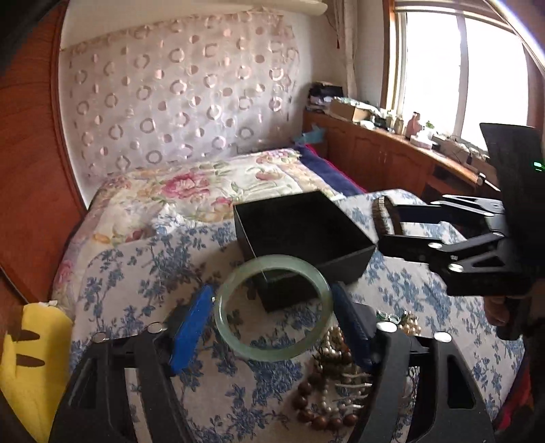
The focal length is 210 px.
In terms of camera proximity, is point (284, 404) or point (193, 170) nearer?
point (284, 404)

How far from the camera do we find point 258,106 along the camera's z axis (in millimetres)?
1807

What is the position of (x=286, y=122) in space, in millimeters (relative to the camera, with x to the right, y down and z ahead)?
(153, -1160, 2009)

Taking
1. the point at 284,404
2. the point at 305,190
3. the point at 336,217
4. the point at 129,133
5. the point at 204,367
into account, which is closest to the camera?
the point at 284,404

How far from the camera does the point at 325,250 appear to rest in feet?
0.911

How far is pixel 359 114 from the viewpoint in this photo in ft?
4.828

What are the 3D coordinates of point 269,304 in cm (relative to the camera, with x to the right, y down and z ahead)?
(-0.2, 7.1, 19.6)

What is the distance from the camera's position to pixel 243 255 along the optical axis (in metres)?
0.266

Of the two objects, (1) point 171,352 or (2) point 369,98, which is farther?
(2) point 369,98

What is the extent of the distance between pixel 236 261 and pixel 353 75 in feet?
7.400

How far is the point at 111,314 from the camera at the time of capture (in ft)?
0.606

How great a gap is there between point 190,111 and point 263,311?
6.472ft

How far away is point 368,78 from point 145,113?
214.4 cm

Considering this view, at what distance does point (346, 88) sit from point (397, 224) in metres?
2.185

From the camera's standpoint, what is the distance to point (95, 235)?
605mm

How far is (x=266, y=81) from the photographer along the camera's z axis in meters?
1.665

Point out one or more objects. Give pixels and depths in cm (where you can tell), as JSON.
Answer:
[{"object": "pale green bangle", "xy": [273, 308]}, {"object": "black box", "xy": [303, 232], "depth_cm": 30.4}, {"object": "bed", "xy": [143, 290], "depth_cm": 21.9}]

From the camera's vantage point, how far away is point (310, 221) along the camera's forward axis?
1.001ft
